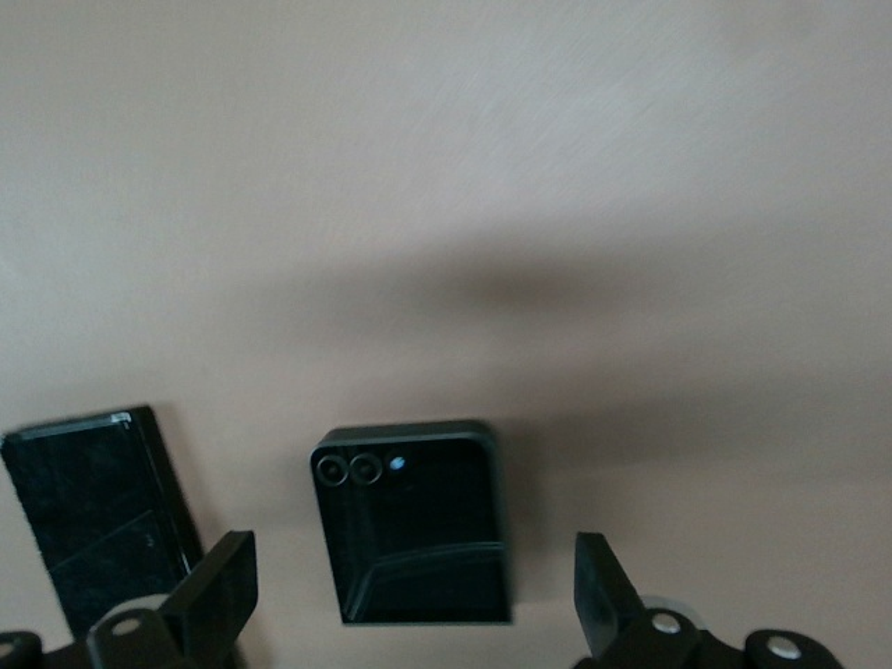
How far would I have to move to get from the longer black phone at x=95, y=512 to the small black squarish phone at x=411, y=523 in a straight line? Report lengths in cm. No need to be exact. Around 14 centimetres
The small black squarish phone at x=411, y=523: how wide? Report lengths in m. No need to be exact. Around 0.07 metres
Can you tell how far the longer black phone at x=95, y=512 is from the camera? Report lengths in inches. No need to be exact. Around 9 inches
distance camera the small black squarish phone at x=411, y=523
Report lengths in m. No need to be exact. Around 0.21 metres
